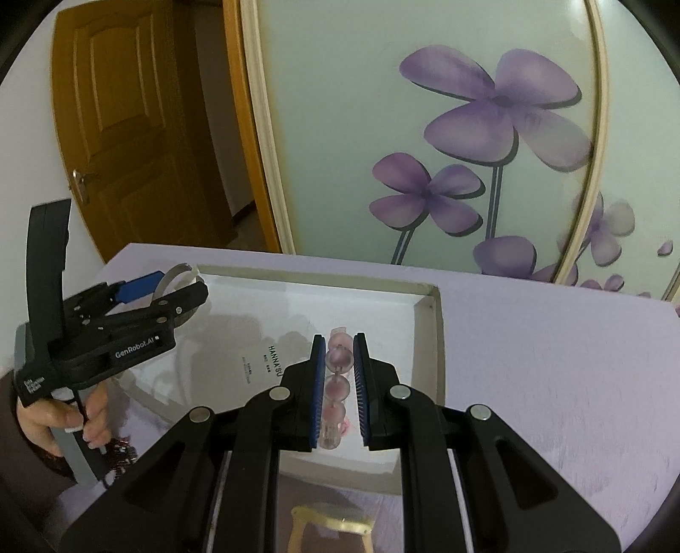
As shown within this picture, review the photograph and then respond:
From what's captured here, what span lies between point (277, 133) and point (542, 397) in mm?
697

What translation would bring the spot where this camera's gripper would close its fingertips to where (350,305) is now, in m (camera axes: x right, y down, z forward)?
(0.010, -0.007, 0.140)

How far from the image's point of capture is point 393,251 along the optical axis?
2.301 ft

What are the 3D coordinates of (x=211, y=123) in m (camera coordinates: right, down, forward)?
(-0.928, -1.107, 1.505)

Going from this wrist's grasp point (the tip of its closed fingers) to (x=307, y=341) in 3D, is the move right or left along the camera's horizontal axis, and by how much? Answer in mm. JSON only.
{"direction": "left", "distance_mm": 31}

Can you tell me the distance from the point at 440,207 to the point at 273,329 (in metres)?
0.501

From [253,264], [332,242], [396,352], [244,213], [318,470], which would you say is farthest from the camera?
[244,213]

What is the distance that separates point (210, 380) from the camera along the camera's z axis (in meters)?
0.209

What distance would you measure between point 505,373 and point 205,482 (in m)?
0.234

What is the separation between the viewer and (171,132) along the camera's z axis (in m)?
1.134

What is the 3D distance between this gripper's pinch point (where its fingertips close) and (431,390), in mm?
99

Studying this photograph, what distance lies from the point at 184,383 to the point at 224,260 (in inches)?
8.11

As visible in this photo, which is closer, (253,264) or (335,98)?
(253,264)

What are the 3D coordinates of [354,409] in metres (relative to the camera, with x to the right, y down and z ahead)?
(0.011, 0.099, 0.178)

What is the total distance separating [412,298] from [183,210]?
160.0 centimetres

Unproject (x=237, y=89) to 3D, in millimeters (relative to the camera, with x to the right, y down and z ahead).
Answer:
(-244, -448, 477)

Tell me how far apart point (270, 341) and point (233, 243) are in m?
1.861

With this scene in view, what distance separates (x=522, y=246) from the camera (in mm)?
565

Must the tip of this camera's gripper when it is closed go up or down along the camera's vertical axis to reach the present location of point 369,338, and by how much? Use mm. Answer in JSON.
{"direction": "down", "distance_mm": 21}

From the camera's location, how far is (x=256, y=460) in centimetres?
4.7

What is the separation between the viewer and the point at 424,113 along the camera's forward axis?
1.484ft

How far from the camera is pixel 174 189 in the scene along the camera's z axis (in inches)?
50.28

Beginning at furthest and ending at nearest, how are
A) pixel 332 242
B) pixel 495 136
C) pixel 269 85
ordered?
1. pixel 332 242
2. pixel 269 85
3. pixel 495 136

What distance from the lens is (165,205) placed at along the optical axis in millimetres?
1242

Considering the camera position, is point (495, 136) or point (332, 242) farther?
point (332, 242)

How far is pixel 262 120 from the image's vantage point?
21.06 inches
